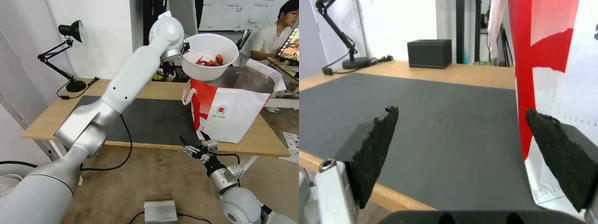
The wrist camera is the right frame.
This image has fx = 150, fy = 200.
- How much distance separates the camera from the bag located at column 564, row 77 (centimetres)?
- 16.5 cm.
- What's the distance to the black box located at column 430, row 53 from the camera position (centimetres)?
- 75.0 cm.
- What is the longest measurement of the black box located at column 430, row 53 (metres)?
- 0.227 m.
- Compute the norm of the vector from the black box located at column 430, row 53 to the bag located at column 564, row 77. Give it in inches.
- 25.8 in.
